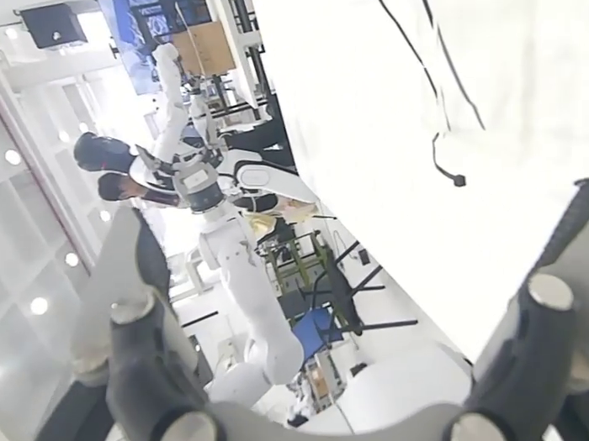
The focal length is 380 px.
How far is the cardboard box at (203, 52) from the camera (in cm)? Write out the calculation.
Physical size ≈ 23.0 cm
Edge pixels: (194, 26), (212, 75)
Apparent size = √((212 − 194)² + (75 − 26)²) = 52 px
Distance = focal length × physical size ÷ apparent size = 380 × 23.0 ÷ 52 = 168.1 cm
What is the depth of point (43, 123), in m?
4.899
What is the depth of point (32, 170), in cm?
470.4
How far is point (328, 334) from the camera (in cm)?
251.1
